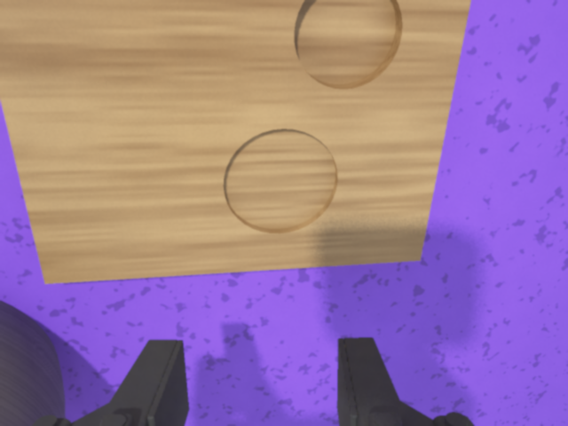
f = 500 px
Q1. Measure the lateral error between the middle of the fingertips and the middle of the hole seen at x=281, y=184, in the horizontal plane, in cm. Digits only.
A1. 4

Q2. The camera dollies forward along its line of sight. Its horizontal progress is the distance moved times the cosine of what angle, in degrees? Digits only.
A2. 60

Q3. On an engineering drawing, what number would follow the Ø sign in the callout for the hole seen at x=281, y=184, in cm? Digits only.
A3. 4

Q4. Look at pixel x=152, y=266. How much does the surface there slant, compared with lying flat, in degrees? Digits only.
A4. 0

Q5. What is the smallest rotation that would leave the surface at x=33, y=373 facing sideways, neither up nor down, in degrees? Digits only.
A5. 9

